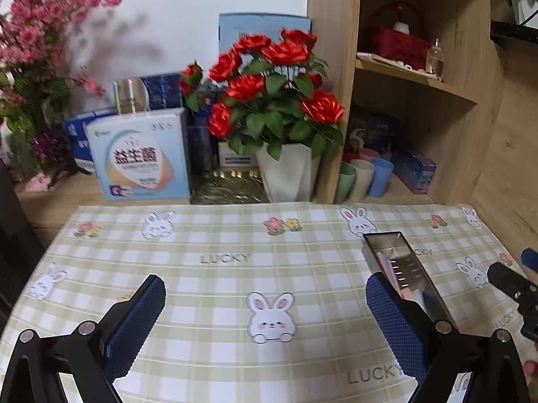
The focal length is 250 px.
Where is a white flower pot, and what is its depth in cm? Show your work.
Position in the image: (289, 178)
Endpoints: (261, 174), (317, 172)
Size in pixels = √((317 - 261)² + (174 - 172)²) = 56 px
True size ≈ 13.3 cm
Distance = focal length · true size / size in pixels = 250 · 13.3 / 56 = 59.4 cm
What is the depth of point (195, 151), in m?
0.726
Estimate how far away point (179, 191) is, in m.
0.654
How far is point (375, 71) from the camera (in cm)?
42.0
